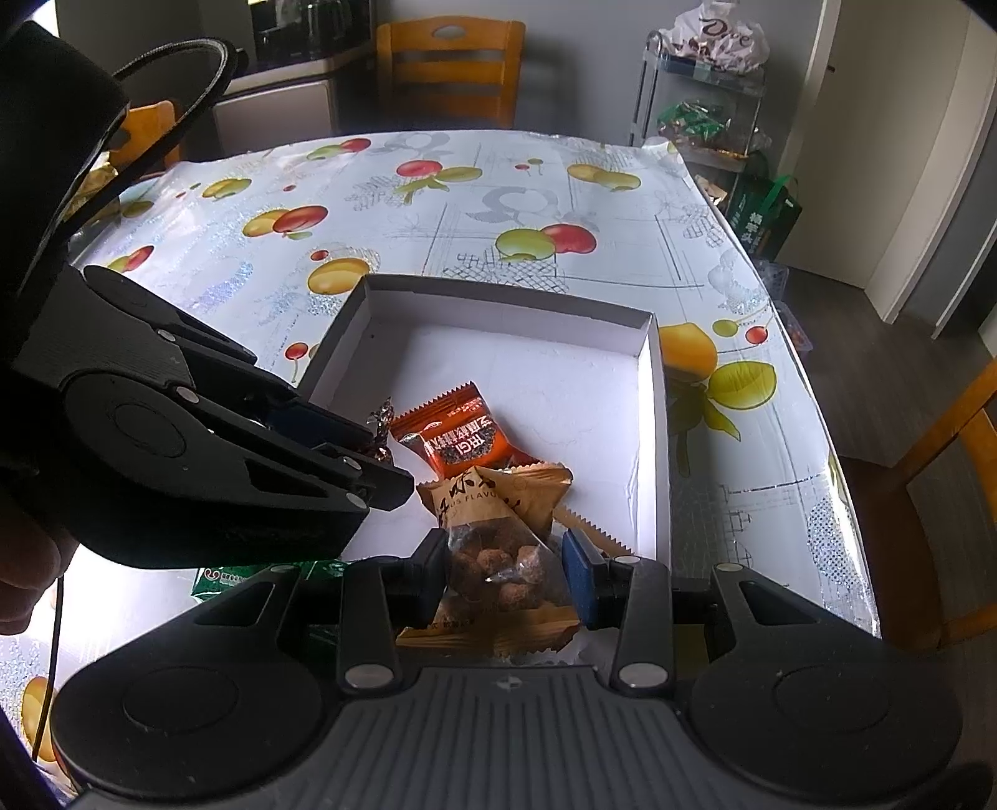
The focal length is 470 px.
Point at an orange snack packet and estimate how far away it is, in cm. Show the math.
Pixel: (455, 440)
Edge pixels: (432, 467), (492, 417)
Apparent span = sqrt((492 - 432)^2 + (467 - 417)^2) = 78 px
Physical span ≈ 4.3 cm
Depth = focal length * physical span / apparent span = 470 * 4.3 / 78 = 25.9 cm
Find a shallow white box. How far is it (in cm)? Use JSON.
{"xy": [648, 399], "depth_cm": 26.6}
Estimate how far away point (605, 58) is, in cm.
105.0
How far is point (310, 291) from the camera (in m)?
0.351
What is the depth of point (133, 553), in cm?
6.6
